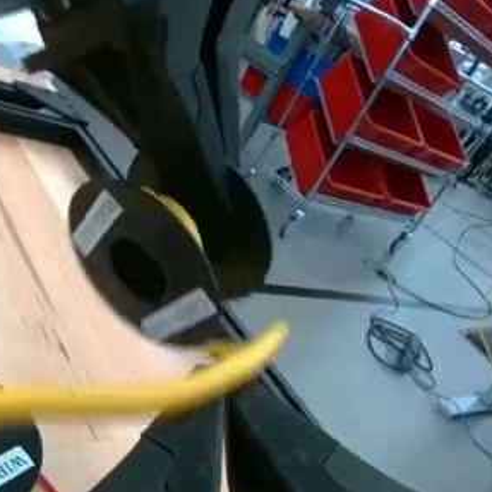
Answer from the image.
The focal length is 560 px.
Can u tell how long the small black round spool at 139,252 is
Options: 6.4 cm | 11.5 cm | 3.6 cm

6.4 cm

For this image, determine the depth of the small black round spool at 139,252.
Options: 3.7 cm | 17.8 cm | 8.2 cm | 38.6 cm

17.8 cm

